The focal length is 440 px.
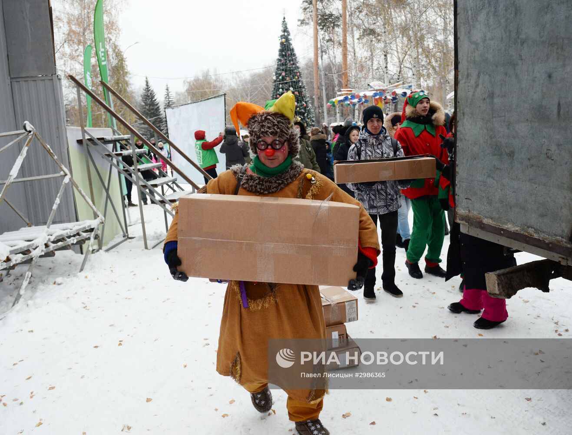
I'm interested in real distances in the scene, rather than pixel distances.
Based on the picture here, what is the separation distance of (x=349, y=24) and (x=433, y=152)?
69.9ft

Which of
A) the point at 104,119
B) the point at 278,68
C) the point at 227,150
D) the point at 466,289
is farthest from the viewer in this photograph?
the point at 104,119

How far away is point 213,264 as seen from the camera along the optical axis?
7.04ft

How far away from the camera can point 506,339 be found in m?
3.56

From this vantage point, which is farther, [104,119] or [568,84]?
[104,119]

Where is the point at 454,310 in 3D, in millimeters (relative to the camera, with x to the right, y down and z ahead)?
(1562, 866, 4098)

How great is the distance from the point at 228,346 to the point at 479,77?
1963 mm

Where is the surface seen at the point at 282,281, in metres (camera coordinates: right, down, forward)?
(-0.02, 0.31, 2.12)

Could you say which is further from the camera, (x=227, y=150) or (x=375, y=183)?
(x=227, y=150)

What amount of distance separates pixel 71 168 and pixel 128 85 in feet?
78.7

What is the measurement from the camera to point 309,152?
7281mm

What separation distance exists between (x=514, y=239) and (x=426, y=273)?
3079mm

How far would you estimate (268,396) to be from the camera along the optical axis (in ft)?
9.11

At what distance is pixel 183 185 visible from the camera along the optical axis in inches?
634

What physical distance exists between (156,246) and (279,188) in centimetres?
529

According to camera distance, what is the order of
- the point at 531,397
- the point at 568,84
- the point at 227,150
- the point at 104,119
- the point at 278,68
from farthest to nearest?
1. the point at 104,119
2. the point at 278,68
3. the point at 227,150
4. the point at 531,397
5. the point at 568,84

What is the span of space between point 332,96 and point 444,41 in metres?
18.8

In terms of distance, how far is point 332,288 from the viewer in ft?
11.7

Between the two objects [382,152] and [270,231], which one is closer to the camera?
[270,231]

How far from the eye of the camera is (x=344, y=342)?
3291mm

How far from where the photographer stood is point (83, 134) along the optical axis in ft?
22.3

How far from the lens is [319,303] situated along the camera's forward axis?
8.19 feet

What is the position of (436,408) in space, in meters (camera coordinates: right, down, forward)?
(0.95, 1.20, 2.78)
